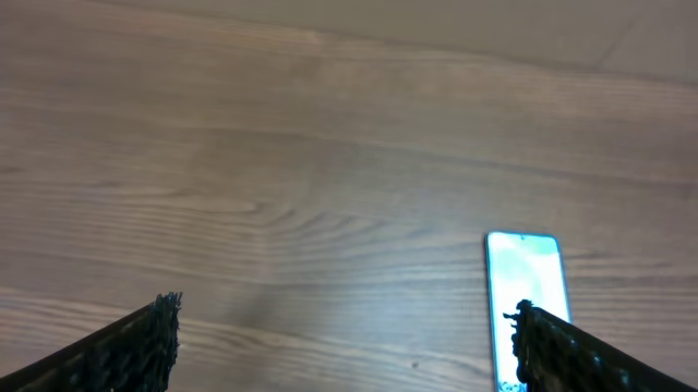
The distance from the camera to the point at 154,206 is 14.4 inches.
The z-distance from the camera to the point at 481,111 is 17.1 inches.
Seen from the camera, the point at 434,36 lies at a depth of 18.1 inches.
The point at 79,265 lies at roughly 13.4 inches from the camera.
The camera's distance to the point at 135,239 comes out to 13.9 inches.
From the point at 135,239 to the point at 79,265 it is 2.2 inches.
